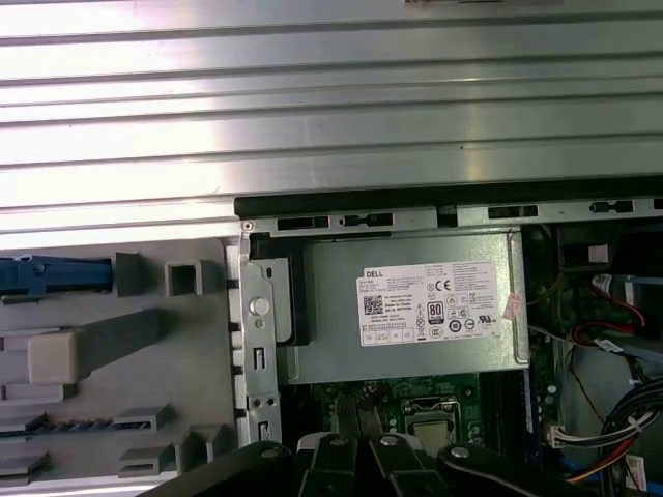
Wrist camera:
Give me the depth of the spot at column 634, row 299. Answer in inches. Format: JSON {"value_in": 12.2}
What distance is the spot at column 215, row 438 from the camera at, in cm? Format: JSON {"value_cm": 34.4}
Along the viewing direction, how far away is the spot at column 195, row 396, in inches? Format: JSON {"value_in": 14.5}
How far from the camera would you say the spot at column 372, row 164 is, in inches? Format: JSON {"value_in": 15.1}
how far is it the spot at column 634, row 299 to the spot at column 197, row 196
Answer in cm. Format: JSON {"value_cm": 37.4}
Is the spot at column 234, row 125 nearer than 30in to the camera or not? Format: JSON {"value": true}
